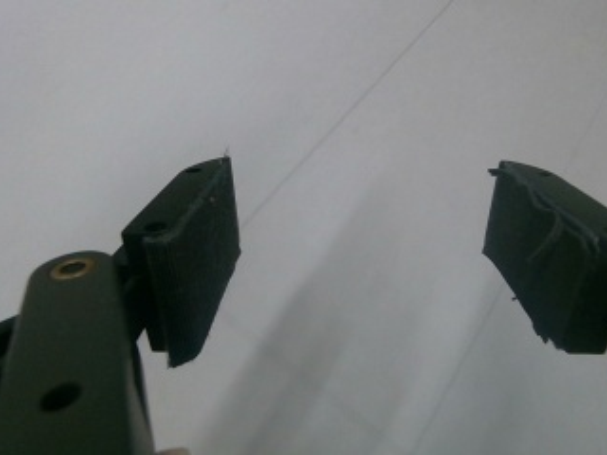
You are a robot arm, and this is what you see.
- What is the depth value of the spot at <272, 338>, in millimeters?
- ~136 mm.
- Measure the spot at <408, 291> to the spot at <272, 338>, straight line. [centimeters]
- ~5.0 cm.
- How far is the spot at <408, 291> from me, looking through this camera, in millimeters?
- ~144 mm.
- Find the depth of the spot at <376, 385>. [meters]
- ~0.129 m.
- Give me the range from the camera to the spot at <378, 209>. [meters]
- ~0.160 m.
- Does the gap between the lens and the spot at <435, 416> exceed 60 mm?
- Yes.
